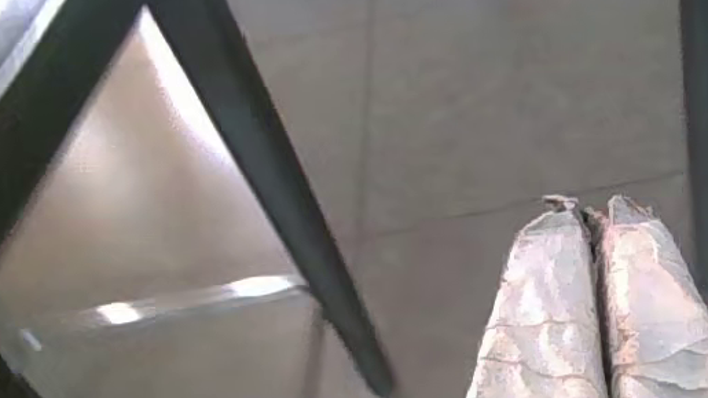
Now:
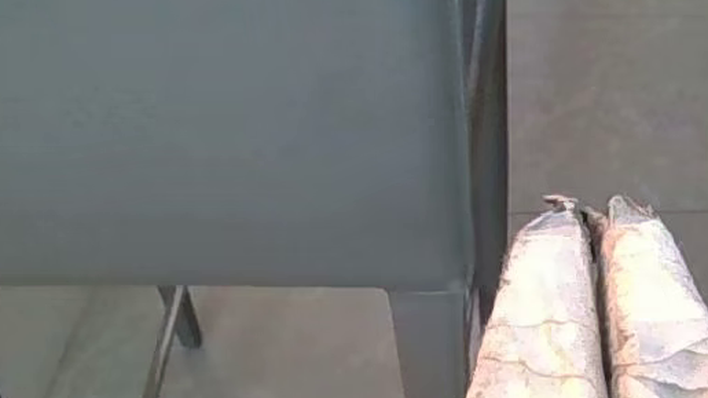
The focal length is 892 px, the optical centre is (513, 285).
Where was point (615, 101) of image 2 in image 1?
[529, 78]
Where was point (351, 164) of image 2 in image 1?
out of view
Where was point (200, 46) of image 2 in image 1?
out of view
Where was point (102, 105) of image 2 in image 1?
out of view
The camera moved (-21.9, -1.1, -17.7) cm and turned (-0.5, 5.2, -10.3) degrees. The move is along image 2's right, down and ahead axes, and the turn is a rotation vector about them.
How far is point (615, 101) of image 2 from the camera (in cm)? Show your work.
Match in image 1: (529, 78)
Lens distortion: small
With the camera's turn undone = (529, 78) rotated by (0.5, -5.2, 10.3) degrees = (486, 69)
Shift in x = 486 − 615 = -129 px
Pixels from centre = 486 − 513 = -27 px
Depth = (focal length × move right − pixels from centre × move ahead) ÷ shift = (892 × (-21.9) − (-27) × (-17.7)) ÷ (-129) = (-19534.8 − 477.9) ÷ (-129) = -20012.7 ÷ (-129) = 155.1 cm
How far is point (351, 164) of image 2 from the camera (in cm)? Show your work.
Match in image 1: out of view, so can't triangulate
Depth ≈ 41.0 cm
